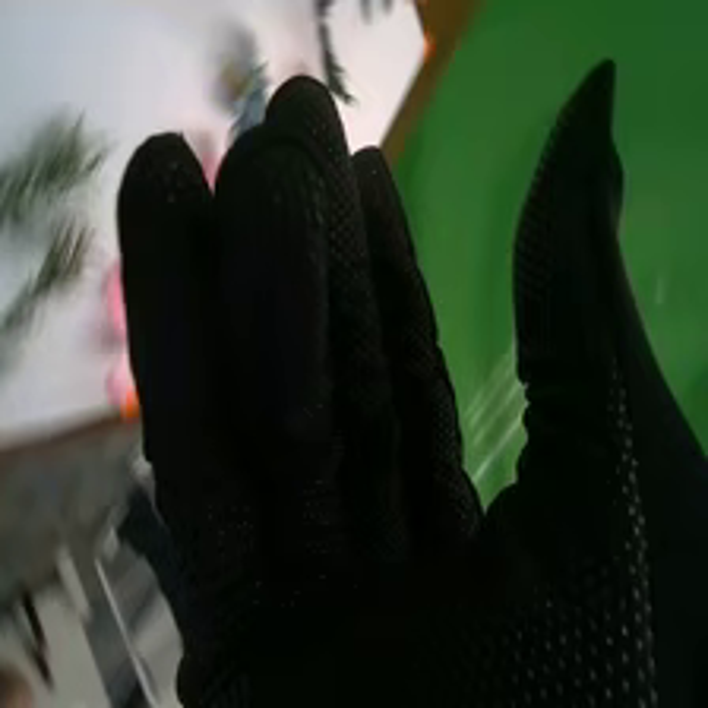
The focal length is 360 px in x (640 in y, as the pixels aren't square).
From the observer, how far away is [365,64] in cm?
32.2

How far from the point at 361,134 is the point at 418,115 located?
119 mm

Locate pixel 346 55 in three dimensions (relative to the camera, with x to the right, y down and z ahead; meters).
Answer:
(-0.010, -0.139, 0.297)

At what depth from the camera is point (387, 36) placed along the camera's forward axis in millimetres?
326

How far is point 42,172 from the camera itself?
0.565 ft

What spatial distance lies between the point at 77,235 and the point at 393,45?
0.890ft

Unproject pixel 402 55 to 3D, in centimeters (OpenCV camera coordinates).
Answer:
(4.6, -17.0, 36.3)

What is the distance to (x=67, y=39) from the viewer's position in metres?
0.155

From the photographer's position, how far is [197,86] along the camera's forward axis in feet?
0.686

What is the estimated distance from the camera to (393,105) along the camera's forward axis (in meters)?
0.400

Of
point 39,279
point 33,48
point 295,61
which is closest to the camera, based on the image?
point 33,48

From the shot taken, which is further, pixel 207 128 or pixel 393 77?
pixel 393 77

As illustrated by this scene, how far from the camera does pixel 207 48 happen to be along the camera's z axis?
0.202 meters

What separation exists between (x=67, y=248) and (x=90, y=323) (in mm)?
43

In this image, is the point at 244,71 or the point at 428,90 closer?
the point at 244,71

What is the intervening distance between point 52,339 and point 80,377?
0.034m

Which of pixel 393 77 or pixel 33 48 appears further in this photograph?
pixel 393 77

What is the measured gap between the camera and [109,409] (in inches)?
11.19

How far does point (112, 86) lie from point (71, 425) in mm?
162

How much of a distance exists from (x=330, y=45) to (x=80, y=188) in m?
0.176

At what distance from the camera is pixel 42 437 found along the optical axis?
0.811 ft

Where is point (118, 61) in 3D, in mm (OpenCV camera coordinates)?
(-117, -80, 173)

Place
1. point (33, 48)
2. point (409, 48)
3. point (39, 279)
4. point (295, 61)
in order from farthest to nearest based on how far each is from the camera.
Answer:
point (409, 48)
point (295, 61)
point (39, 279)
point (33, 48)
